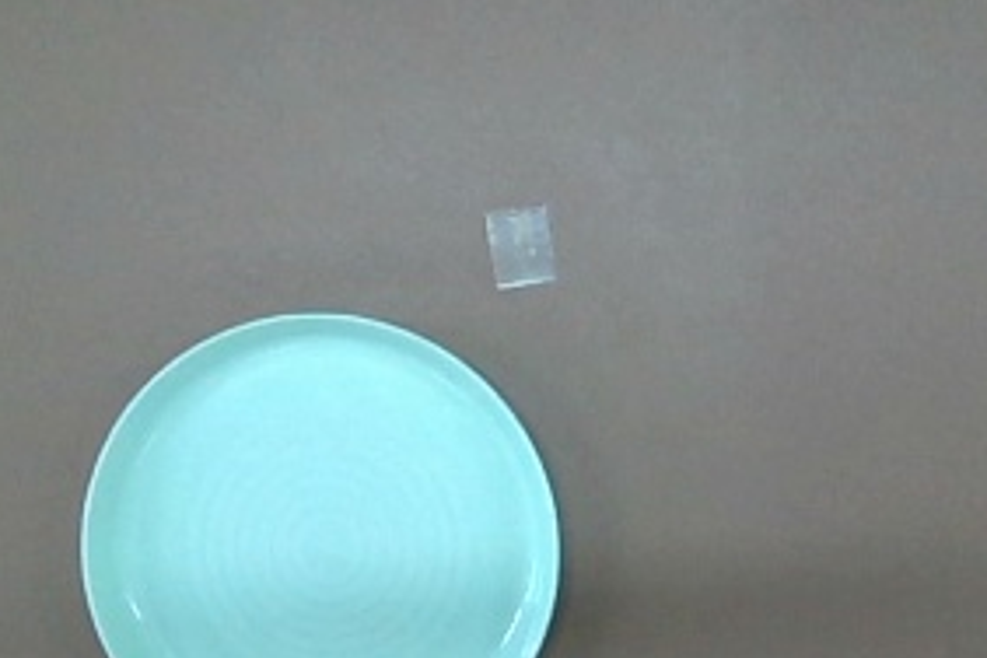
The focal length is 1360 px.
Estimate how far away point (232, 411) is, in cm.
52.8
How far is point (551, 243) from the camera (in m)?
0.526
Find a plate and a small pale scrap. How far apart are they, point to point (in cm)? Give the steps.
Plate: pixel (320, 512), depth ≈ 53.2 cm
Small pale scrap: pixel (523, 257), depth ≈ 52.7 cm
Gap across the image ≈ 12.7 cm
Depth gap = 53.2 - 52.7 = 0.5 cm
Total distance = √(gap across the image² + depth gap²) = √(12.7² + 0.5²) = 12.7 cm
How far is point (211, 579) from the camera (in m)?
0.535
